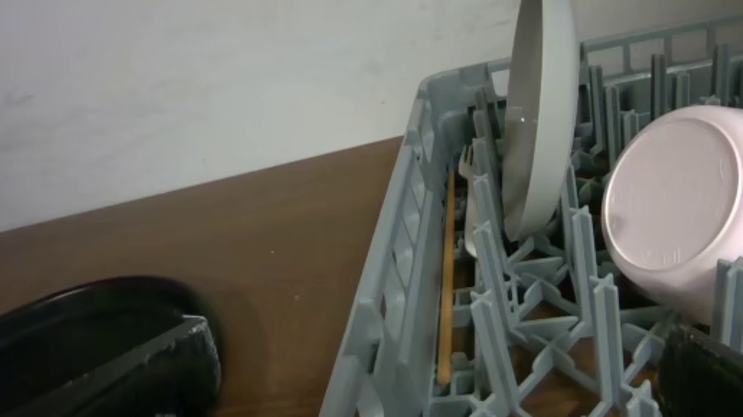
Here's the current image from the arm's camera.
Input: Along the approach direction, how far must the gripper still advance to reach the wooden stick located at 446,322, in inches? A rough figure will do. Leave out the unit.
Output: 6
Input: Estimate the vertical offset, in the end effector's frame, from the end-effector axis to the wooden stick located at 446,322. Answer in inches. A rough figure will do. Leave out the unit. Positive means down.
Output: 5
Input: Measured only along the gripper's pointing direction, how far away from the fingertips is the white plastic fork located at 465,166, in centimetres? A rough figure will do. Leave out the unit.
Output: 34
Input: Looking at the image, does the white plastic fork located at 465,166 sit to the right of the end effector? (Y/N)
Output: Y
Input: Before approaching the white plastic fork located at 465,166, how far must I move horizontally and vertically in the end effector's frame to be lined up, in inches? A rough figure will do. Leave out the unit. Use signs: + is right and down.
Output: [1, 4]
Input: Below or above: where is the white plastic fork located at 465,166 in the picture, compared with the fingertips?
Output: above
